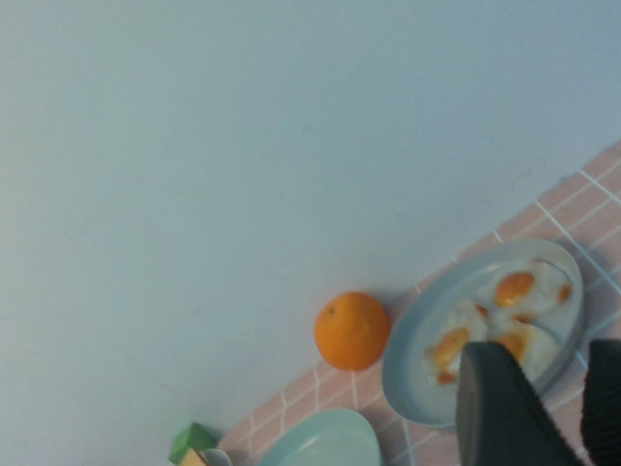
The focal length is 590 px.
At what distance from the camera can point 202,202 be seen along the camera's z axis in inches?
21.76

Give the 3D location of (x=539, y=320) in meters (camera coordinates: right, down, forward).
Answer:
(0.171, 0.066, 0.438)

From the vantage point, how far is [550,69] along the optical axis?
0.52 meters

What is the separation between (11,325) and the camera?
594 mm

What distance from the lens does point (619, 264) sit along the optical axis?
1.416ft

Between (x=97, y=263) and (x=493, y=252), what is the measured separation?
376 mm

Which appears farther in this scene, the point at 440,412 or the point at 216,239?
the point at 216,239

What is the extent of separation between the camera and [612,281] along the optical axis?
423mm

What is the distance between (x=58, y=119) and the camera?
50.6 centimetres

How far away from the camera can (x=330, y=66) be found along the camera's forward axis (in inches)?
20.00

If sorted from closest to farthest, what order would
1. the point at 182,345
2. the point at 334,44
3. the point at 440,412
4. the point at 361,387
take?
the point at 440,412, the point at 334,44, the point at 361,387, the point at 182,345

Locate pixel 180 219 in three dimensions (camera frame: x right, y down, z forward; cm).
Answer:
(-12.4, -1.3, 55.9)

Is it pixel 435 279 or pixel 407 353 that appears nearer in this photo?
pixel 407 353

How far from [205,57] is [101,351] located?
0.33 m

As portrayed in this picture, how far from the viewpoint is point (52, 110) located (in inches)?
19.77

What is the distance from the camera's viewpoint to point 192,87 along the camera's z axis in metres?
0.51

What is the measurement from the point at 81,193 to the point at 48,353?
189 millimetres

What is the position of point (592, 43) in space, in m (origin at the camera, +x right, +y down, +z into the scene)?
(0.244, -0.164, 0.514)

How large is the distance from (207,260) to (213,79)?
177 millimetres

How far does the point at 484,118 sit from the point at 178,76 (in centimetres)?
27.4

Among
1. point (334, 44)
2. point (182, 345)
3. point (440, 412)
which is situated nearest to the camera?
point (440, 412)
